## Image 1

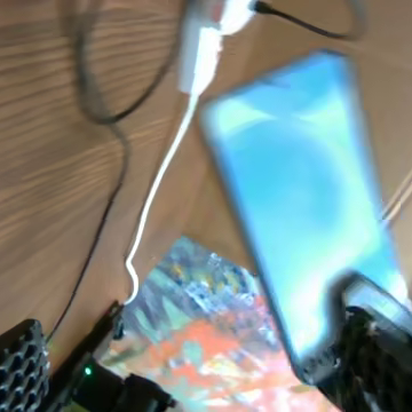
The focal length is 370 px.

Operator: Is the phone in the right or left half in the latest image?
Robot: right
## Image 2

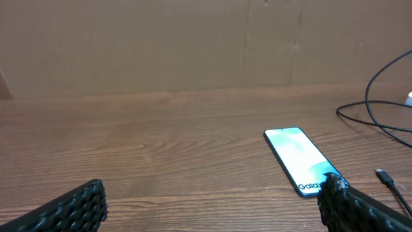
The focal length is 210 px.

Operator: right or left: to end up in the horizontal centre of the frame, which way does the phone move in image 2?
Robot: left
